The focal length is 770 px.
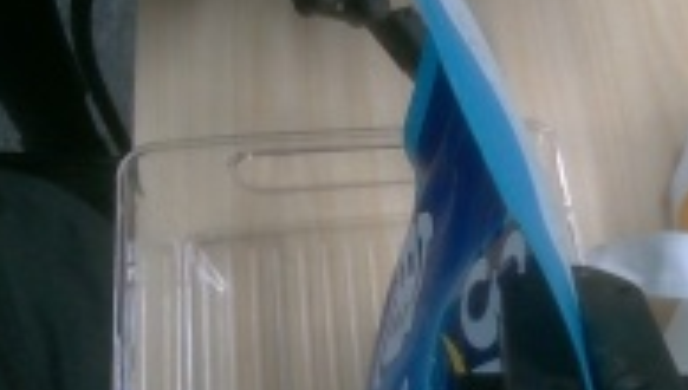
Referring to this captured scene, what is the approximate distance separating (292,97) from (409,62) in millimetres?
74

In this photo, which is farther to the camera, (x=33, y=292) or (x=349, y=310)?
(x=33, y=292)

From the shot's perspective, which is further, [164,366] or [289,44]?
[289,44]

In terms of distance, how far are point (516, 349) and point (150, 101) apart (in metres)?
0.325

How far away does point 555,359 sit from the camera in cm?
8.5

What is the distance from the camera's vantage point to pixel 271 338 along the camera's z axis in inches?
13.32

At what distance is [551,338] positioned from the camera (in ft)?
0.290

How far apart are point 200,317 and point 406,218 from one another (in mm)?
99

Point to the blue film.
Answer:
(452, 118)

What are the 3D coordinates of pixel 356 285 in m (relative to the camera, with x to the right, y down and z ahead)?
(0.006, 0.040, 0.344)

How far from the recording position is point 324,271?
34.8 centimetres

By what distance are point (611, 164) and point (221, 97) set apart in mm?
187

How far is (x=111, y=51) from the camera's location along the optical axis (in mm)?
1108

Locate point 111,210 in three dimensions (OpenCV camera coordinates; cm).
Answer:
(-12.4, 1.0, 45.5)

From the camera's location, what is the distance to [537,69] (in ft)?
1.244

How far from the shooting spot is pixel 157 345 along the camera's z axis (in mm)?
341

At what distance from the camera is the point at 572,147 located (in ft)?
1.185

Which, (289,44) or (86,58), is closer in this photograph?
(289,44)
